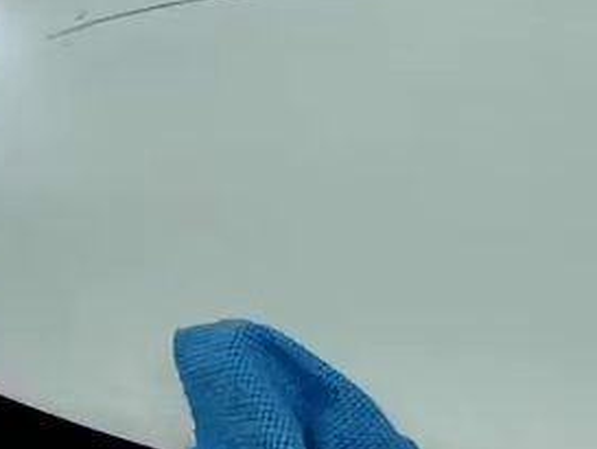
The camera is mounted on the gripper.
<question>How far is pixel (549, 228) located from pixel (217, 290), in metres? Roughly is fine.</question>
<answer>0.15 metres.</answer>
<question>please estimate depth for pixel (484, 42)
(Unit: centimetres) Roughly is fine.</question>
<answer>26 centimetres.</answer>
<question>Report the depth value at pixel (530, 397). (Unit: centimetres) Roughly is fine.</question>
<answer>14 centimetres.</answer>
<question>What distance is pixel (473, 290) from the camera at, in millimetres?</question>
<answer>169 millimetres.</answer>
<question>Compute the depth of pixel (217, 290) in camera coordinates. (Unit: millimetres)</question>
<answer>191 millimetres.</answer>
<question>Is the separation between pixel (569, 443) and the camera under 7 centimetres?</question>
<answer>No.</answer>
